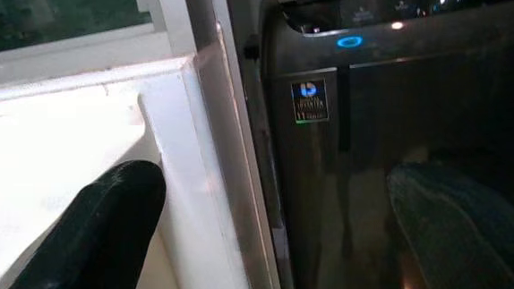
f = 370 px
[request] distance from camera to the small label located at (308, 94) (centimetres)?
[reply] 46.3 centimeters
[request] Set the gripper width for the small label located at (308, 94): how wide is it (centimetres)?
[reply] 4.3 centimeters
